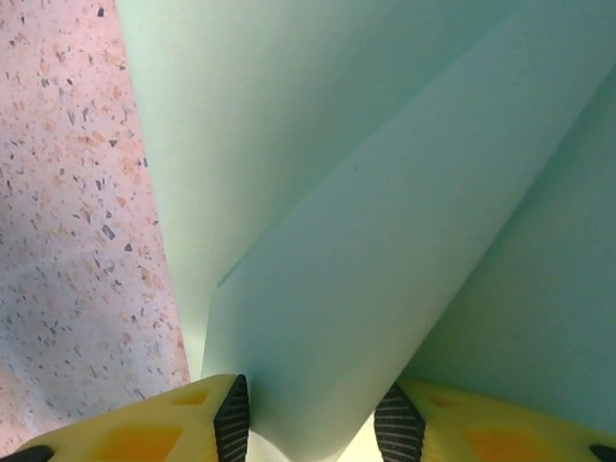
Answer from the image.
Q1. closer one? the spot at (504,151) / the spot at (108,150)
Answer in a sentence.
A1. Of the two, the spot at (504,151) and the spot at (108,150), the one nearest the camera is the spot at (504,151).

Q2. How far do you reckon the paper seen at (382,171) is from the spot at (217,49)? Answer in a sentence.
A2. The spot at (217,49) lies at a distance from the paper seen at (382,171) of about 37 millimetres.

Q3. Could you estimate how far the paper seen at (382,171) is from the camera? Use a full sentence.
A3. The distance from the camera to the paper seen at (382,171) comes out to 73 millimetres.

Q4. Which one is more distant from the lens: the spot at (513,115) or the spot at (201,77)? Answer in a sentence.
A4. Comparing the spot at (513,115) with the spot at (201,77), the object at greater depth is the spot at (201,77).

Q5. camera to the spot at (123,90) distance pls
Answer in a sentence.
A5. The photo places the spot at (123,90) at a depth of 102 millimetres.

Q6. I'd like the distance from the camera to the spot at (217,49). Answer in a sentence.
A6. Relative to the camera, the spot at (217,49) sits at a depth of 83 millimetres.

Q7. Find the distance between the spot at (53,328) and the camera. Answer in a sentence.
A7. From the viewpoint of this photo, the spot at (53,328) is 157 millimetres away.

